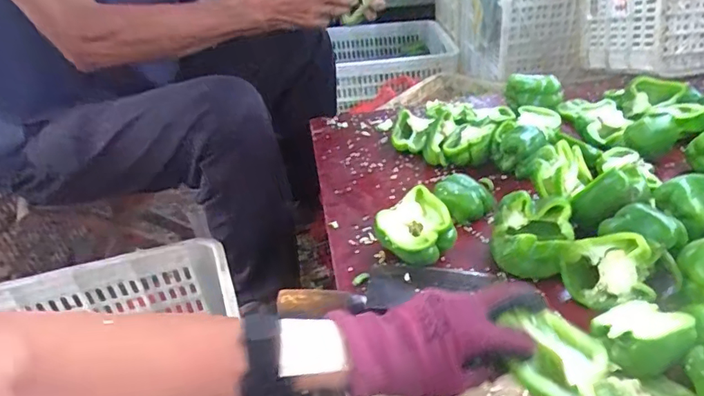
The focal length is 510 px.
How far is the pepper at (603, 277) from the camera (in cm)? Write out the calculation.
Opposite edges: (561, 254), (659, 254)
Actual size: about 11.2 cm
Size in pixels = 659 - 561 = 98 px
Depth = focal length * actual size / size in pixels = 510 * 11.2 / 98 = 58.3 cm
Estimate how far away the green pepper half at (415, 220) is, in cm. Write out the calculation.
Opposite edges: (383, 248), (445, 204)
Actual size: about 9.7 cm
Size in pixels = sqrt((445 - 383)^2 + (248 - 204)^2) = 76 px
Depth = focal length * actual size / size in pixels = 510 * 9.7 / 76 = 65.1 cm
